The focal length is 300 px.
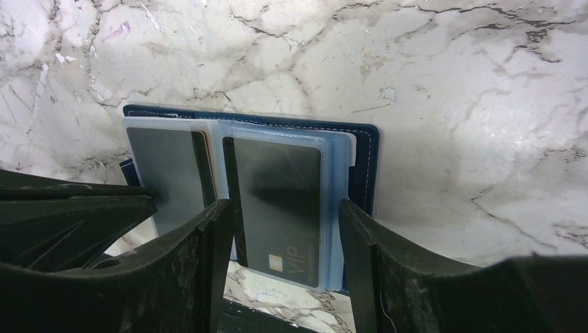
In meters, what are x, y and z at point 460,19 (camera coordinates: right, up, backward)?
(0.059, 0.054, -0.107)

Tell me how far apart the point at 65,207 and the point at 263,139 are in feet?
0.359

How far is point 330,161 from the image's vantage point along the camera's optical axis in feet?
0.449

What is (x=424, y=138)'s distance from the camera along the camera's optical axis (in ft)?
0.421

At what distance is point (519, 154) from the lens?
0.117 meters

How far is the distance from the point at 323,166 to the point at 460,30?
0.075 meters

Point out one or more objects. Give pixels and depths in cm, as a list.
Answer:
- dark credit card (277, 187): 15.3 cm

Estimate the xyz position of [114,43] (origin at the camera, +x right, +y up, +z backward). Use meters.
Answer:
(-0.107, 0.074, -0.175)

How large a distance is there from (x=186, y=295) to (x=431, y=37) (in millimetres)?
122

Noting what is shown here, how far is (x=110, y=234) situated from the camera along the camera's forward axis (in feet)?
0.584

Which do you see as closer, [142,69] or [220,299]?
[220,299]

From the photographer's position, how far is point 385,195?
0.146m

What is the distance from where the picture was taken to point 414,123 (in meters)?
0.128

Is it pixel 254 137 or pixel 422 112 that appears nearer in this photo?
pixel 422 112

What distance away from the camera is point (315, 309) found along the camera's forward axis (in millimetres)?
198

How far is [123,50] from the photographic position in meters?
0.174

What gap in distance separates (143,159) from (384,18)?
0.155 meters

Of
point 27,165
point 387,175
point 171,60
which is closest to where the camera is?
point 387,175
